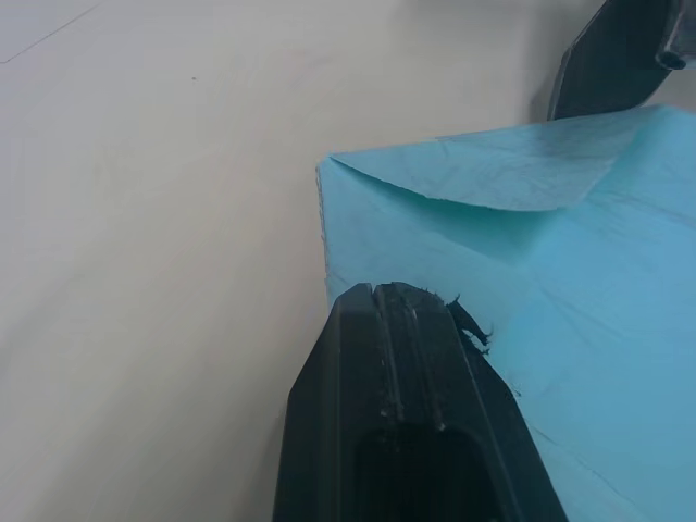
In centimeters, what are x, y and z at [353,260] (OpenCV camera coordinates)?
(0.1, 0.0, 10.9)

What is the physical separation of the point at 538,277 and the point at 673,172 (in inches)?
1.93

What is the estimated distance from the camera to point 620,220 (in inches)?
4.11

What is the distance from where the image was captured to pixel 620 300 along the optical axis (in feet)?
0.313

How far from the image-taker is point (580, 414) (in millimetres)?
83

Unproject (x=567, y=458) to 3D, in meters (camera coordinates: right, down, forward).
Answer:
(0.041, 0.037, 0.080)

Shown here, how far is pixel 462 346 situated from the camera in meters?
0.066

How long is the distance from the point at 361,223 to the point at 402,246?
13 millimetres

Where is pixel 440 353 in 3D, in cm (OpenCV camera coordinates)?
(1.4, 1.4, 6.5)

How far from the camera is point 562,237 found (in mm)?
102

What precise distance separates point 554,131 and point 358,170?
0.056 meters

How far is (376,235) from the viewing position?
0.110 m

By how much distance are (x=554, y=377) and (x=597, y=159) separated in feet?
0.196

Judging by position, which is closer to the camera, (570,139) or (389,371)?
(389,371)

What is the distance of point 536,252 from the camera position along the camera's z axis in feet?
0.328

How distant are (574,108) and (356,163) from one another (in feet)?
0.203

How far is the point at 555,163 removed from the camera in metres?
0.112

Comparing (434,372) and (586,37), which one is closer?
(434,372)

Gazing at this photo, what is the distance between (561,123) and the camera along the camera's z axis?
4.78 inches

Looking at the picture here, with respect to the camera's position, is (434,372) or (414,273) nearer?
(434,372)
